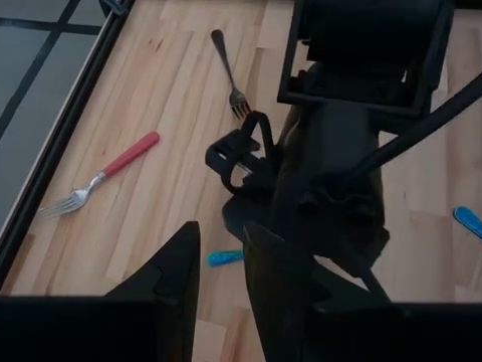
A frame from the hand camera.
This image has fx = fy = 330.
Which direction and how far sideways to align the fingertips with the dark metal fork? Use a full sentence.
Lining my fingers up with the dark metal fork takes a sideways move of 0.047 m to the right.

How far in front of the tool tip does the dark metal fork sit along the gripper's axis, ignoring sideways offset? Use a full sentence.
Projected onto the approach axis, the distance from the fingertips to the dark metal fork comes to 0.401 m.

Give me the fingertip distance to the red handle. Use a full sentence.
The distance separating the red handle from the fingertips is 0.383 m.

